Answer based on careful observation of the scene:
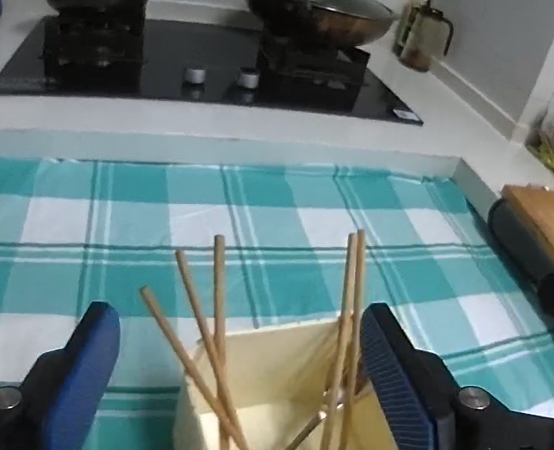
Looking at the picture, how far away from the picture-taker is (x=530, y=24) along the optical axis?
0.759 m

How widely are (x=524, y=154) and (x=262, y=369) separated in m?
0.786

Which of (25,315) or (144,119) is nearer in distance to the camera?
(25,315)

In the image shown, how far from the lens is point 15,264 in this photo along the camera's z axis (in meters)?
0.403

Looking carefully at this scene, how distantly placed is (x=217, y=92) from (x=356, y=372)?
505mm

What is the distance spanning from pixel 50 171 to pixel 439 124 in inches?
27.43

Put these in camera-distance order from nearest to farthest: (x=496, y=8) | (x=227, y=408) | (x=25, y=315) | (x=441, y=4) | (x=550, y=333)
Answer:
(x=227, y=408), (x=25, y=315), (x=550, y=333), (x=496, y=8), (x=441, y=4)

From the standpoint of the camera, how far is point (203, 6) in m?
0.974

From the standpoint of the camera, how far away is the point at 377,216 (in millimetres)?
621

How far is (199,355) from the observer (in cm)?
25.7

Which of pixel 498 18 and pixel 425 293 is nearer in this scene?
pixel 425 293

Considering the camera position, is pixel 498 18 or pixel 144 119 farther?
pixel 498 18

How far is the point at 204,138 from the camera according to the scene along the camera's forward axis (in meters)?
0.576

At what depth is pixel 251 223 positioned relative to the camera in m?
0.546

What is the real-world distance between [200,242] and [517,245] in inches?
17.92

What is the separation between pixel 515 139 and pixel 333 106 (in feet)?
1.467

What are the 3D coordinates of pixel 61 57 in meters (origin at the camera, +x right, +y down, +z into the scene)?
(-0.361, -0.282, 0.639)

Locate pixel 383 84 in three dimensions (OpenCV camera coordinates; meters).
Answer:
(0.229, -0.291, 0.878)

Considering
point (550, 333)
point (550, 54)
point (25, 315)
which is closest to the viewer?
point (25, 315)

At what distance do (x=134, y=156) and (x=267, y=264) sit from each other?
236mm

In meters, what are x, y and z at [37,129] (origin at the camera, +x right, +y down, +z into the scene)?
(-0.309, -0.121, 0.499)

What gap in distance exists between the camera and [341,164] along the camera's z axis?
662mm

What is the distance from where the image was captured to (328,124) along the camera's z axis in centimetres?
68.3
